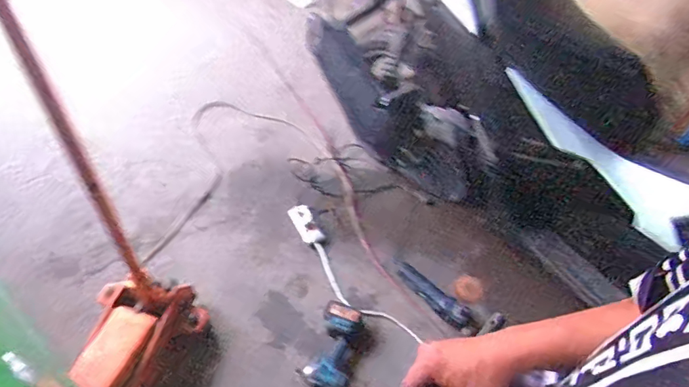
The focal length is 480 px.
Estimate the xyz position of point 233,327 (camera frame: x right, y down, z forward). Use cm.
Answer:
(-32.7, 39.7, 142.5)

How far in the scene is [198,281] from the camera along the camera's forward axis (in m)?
1.680

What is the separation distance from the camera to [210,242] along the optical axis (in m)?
1.761

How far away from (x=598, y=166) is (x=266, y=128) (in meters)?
1.308

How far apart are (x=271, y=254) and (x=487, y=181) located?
78.7 centimetres

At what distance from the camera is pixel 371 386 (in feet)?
4.486

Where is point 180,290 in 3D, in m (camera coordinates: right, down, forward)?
(-0.478, 0.284, 1.404)

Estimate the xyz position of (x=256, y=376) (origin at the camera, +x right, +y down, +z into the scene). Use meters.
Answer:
(-0.248, 0.517, 1.362)

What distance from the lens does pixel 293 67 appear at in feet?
7.167

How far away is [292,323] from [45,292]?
34.18 inches

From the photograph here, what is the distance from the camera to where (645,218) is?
3.579 feet

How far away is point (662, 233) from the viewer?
3.526ft

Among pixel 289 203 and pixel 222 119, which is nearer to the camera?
pixel 289 203

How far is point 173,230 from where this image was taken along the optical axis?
1.763m

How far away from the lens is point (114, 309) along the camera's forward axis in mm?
1382

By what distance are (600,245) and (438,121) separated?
21.99 inches

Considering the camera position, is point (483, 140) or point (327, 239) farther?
point (327, 239)

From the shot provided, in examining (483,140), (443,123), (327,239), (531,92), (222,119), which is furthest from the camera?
(222,119)

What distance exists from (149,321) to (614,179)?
1.246 metres

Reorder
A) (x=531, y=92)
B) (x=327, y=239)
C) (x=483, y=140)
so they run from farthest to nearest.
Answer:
1. (x=327, y=239)
2. (x=483, y=140)
3. (x=531, y=92)

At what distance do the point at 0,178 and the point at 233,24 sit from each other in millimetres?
1137

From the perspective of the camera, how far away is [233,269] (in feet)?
5.558
